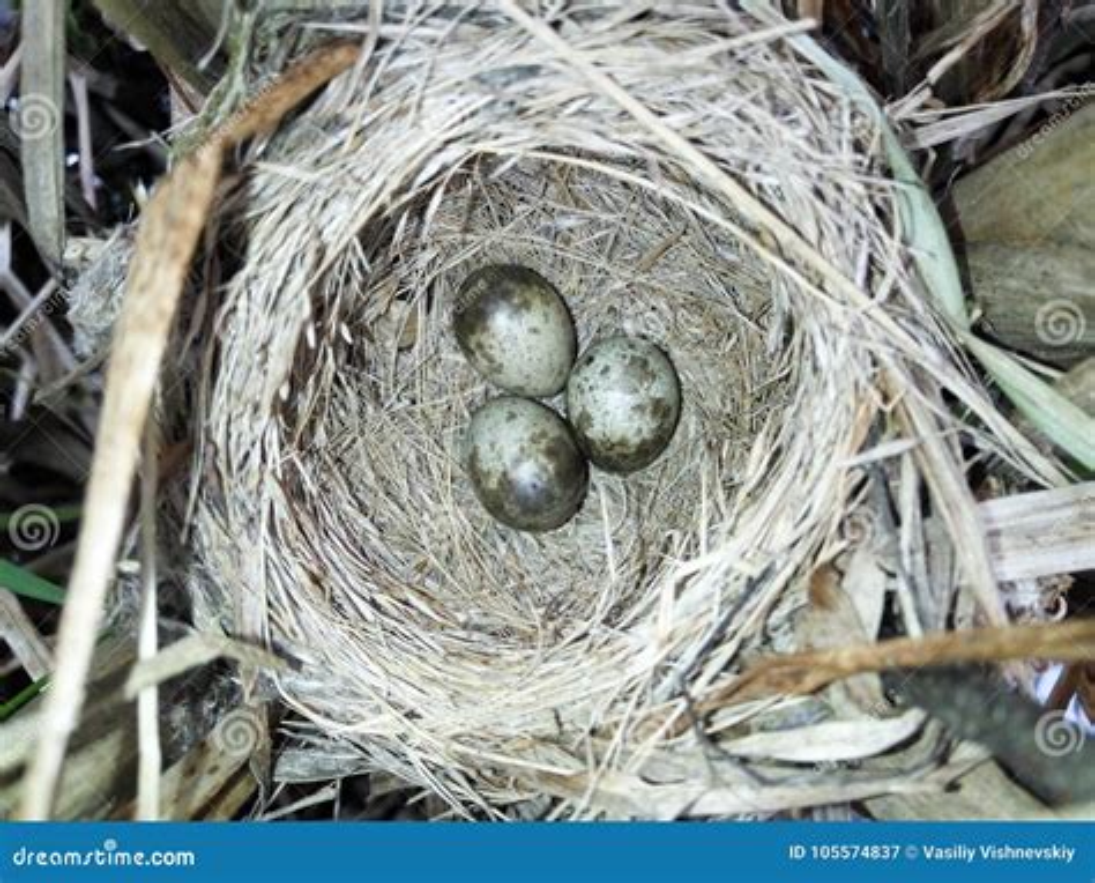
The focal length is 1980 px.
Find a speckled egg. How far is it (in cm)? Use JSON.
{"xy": [624, 403], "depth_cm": 29.2}
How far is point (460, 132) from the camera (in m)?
0.245
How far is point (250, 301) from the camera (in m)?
0.246
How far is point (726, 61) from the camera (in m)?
0.238
